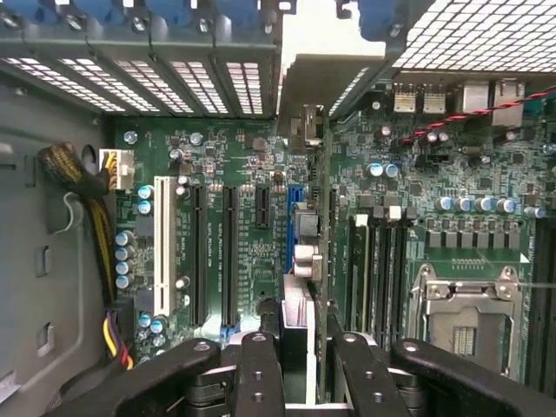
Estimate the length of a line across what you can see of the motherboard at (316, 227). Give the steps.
Physical size: about 27.3 cm
Edge pixels: (117, 217), (534, 238)
Size in the image = sqrt((534 - 117)^2 + (238 - 217)^2) = 418 px
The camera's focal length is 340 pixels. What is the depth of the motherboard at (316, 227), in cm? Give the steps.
Depth = focal length * physical size / size in the image = 340 * 27.3 / 418 = 22.2 cm
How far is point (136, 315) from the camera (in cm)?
22.0
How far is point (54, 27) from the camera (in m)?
0.107
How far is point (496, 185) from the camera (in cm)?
22.1
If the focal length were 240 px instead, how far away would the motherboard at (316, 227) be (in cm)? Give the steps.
Depth = focal length * physical size / size in the image = 240 * 27.3 / 418 = 15.7 cm
